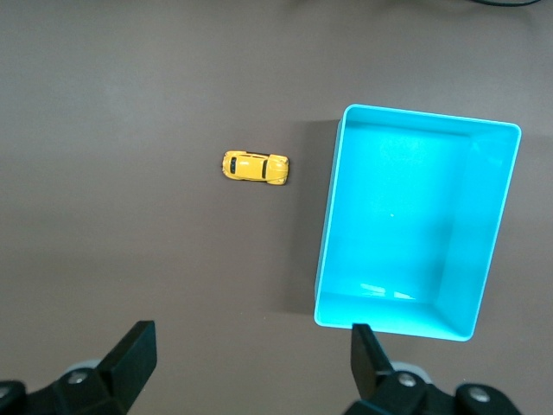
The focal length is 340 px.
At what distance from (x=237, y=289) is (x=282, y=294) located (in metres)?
0.082

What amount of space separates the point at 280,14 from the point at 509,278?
59.4cm

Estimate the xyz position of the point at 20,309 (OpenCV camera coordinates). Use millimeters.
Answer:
(-475, 186, 609)

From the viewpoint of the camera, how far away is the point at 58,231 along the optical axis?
584 millimetres

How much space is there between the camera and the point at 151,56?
0.534m

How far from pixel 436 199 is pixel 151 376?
2.001 feet

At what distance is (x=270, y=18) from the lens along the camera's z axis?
52.3 centimetres

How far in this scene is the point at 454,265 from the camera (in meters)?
0.544

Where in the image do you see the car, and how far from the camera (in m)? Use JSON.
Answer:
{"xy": [255, 167], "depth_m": 0.530}

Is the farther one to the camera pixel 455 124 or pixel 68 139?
pixel 68 139

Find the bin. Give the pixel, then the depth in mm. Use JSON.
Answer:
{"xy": [328, 225], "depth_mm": 486}

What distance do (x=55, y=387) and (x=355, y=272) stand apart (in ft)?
1.728

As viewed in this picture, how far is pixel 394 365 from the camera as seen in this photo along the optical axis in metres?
0.614

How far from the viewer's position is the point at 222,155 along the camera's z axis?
560 mm

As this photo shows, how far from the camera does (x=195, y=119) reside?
550 millimetres

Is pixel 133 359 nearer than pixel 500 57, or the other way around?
pixel 133 359

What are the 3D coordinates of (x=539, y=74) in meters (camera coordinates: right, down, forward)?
(0.417, -0.214, 0.530)

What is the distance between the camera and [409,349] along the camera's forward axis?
61.0 centimetres

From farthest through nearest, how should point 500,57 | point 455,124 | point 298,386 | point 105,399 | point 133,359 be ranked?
point 298,386
point 500,57
point 455,124
point 133,359
point 105,399
